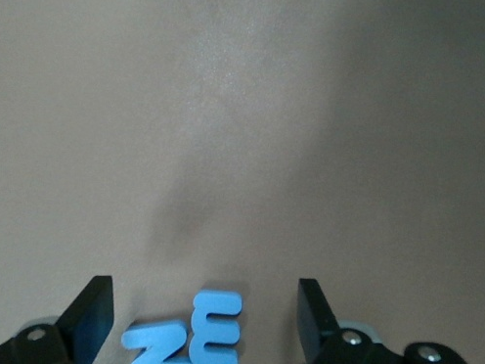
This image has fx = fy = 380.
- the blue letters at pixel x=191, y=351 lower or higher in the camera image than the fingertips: lower
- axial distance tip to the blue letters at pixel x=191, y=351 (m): 0.015
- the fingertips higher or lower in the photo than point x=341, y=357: higher
